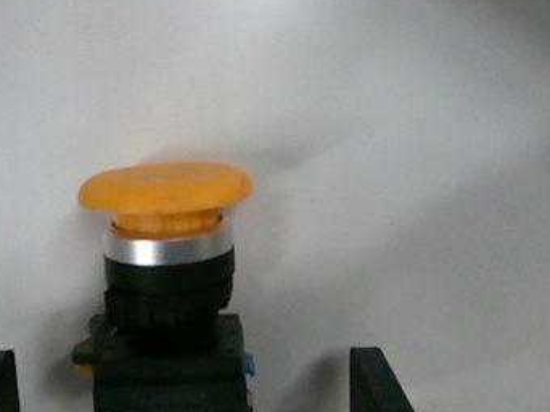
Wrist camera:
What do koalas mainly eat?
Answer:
Eucalyptus leaves
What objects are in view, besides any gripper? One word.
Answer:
Button
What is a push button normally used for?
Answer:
Switching a machine on or off
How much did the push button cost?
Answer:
The photo doesn't show its price, so I can't tell.
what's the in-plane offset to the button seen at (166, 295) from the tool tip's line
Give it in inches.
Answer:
0.1 in to the left, 1.2 in up
